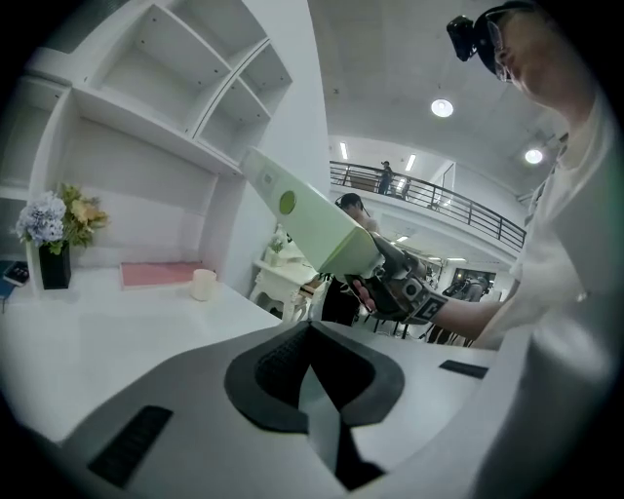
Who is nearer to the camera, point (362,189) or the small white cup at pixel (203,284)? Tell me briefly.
Closer: the small white cup at pixel (203,284)

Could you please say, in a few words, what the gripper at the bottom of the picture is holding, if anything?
Nothing, as far as visible.

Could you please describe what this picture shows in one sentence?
A wide-angle view from a gripper shows a white desk with shelves and a few items on it, while a person wearing a head-mounted device stands to the right near a pale green box, with a railed balcony in the background.

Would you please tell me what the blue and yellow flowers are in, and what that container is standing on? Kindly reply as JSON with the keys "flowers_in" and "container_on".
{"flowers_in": "black vase", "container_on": "white desk"}

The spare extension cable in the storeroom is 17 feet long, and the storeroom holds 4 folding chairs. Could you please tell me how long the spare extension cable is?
The spare extension cable is 17 feet long.

